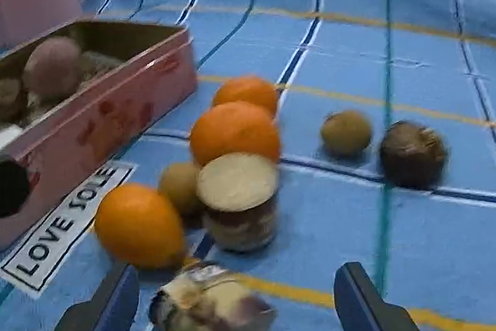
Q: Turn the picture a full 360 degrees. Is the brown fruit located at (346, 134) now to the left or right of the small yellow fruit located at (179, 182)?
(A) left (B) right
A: B
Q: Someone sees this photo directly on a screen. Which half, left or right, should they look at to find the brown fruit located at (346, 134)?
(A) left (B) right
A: B
